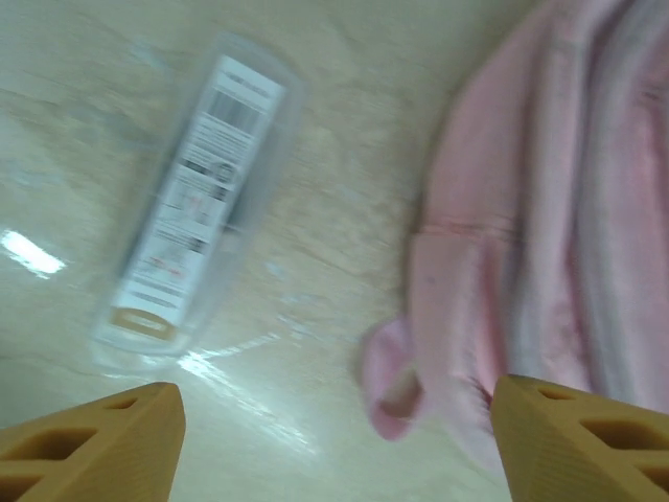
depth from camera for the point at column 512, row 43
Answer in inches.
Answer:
Approx. 7.4 inches.
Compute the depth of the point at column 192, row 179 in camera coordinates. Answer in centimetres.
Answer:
Approx. 15.1 centimetres.
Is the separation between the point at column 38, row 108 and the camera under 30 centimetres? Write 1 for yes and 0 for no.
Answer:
1
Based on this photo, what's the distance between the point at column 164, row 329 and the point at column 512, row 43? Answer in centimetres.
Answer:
Approx. 19.8 centimetres.
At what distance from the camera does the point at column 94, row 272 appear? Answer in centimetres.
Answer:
Approx. 16.5 centimetres.
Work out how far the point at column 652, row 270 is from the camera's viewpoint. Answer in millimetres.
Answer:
Approx. 160 millimetres.
